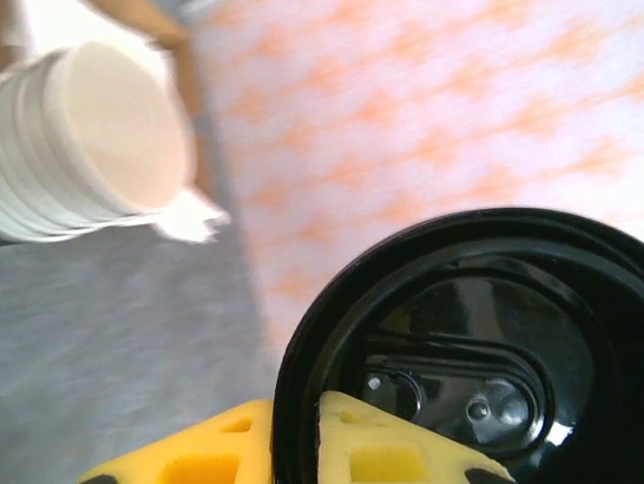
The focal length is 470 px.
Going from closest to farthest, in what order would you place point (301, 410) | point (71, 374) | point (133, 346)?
point (301, 410)
point (71, 374)
point (133, 346)

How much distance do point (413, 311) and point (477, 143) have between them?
55.2cm

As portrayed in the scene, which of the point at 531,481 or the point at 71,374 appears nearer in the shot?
the point at 531,481

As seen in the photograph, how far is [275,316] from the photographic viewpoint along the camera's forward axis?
724 mm

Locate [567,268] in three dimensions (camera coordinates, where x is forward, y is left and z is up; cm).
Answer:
(9.4, -4.9, -0.5)

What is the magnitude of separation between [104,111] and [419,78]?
50.0 cm

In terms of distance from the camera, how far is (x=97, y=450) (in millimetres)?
359

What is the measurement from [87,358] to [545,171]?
0.547m

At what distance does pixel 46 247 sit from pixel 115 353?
0.109 m

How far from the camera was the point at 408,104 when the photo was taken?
63.0 centimetres

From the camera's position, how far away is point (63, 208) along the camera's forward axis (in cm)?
20.8

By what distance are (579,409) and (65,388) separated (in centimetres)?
35.9

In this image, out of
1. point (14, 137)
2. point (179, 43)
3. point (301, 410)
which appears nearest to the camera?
point (301, 410)

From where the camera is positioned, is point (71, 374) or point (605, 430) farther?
point (71, 374)

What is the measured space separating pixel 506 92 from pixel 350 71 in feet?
0.674

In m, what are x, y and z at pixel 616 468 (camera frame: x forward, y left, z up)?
(0.100, -0.062, -0.048)

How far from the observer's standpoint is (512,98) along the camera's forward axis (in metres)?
0.589

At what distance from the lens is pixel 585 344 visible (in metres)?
0.103

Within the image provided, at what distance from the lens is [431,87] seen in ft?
2.028

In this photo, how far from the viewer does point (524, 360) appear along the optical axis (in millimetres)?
104

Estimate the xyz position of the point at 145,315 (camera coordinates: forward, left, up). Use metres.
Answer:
(0.442, 0.172, -0.072)

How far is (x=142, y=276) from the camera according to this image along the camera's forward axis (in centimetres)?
45.1

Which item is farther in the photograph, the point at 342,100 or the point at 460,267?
the point at 342,100
